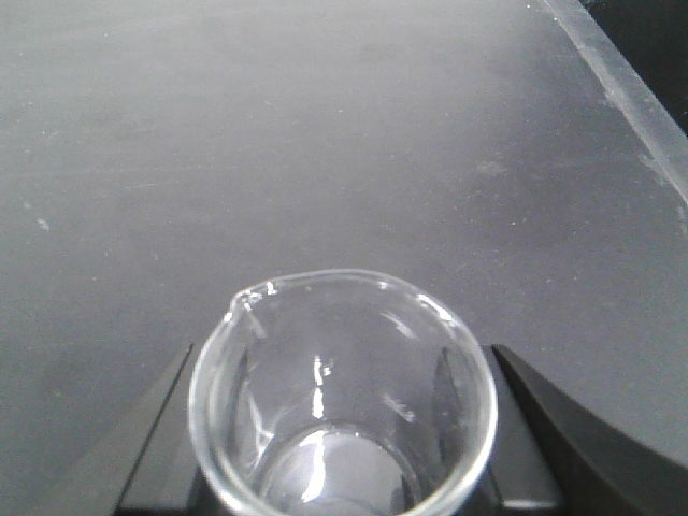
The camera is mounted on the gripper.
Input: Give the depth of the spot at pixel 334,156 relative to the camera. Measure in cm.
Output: The camera is 23.8 centimetres from the spot at pixel 334,156.
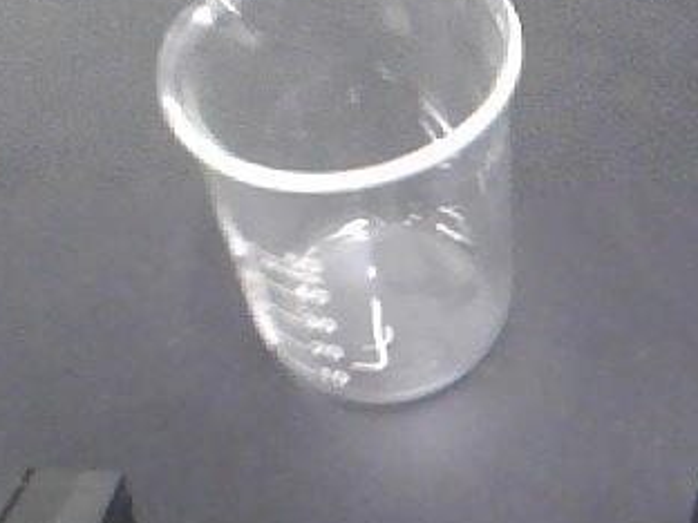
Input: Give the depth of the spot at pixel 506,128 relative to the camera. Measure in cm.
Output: The camera is 17.0 centimetres from the spot at pixel 506,128.
